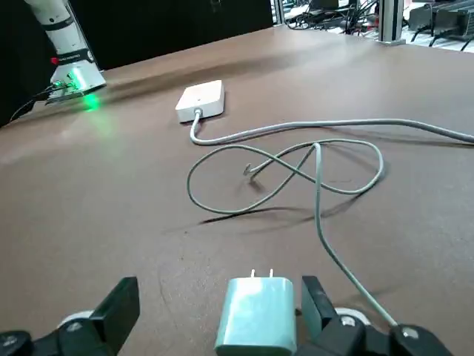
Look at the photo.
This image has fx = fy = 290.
As seen by the hand camera, should the hand move up or down to line up on the tiny teal cube-shaped phone charger? Format: JSON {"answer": "down"}
I need to line up with the tiny teal cube-shaped phone charger. How far sideways, in centimeters? A rough figure will do. Format: JSON Positive means right. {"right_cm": 2}
